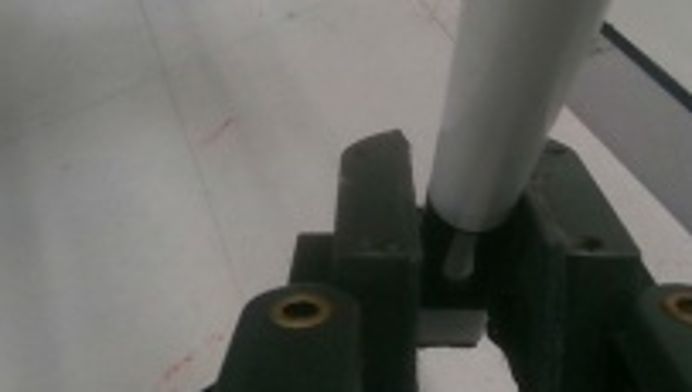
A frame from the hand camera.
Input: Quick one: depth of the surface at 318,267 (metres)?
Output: Close to 0.084 metres.
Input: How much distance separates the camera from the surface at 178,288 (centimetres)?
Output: Around 20.9 centimetres.
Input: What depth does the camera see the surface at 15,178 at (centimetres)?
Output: Somewhere near 25.1 centimetres.
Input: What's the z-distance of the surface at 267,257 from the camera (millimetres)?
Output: That's 207 millimetres.
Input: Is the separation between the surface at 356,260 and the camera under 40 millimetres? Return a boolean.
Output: False
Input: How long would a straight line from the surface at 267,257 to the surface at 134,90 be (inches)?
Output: Somewhere around 3.8 inches.
